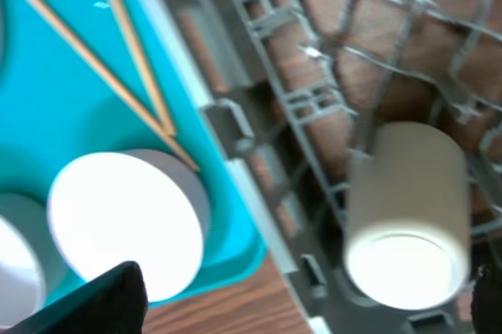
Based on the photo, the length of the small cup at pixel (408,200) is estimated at 4 inches.
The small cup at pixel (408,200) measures 2 inches across.
